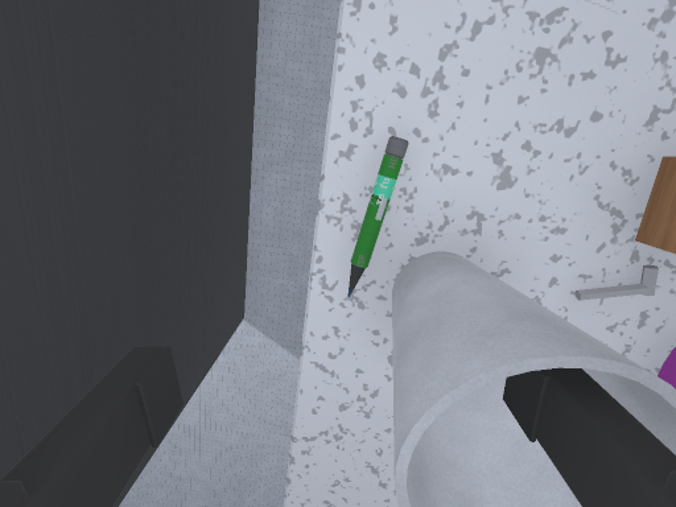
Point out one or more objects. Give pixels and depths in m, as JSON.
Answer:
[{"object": "pen", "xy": [376, 207], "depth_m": 0.162}, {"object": "cup", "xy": [472, 351], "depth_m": 0.081}, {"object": "hex key", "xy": [641, 288], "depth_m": 0.172}]

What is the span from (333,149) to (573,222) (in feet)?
0.429

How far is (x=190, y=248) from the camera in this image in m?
0.738

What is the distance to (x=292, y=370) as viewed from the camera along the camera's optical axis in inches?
52.59

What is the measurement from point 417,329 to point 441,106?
10.9cm

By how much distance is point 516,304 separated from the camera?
0.099 m

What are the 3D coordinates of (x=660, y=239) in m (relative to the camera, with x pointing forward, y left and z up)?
(0.155, -0.155, 0.007)

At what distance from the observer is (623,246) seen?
0.171 metres

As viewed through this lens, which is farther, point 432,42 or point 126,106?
point 126,106

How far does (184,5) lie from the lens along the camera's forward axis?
0.580 meters

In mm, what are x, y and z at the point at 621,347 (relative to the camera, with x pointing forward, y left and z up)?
(189, -166, -55)

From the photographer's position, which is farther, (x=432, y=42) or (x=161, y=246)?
(x=161, y=246)

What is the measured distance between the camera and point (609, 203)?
165mm

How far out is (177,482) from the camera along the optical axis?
1.570 m

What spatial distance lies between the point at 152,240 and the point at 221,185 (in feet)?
1.042

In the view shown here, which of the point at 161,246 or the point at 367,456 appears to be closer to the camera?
the point at 367,456

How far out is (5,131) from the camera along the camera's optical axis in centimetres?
31.6

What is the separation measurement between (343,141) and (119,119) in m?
0.457
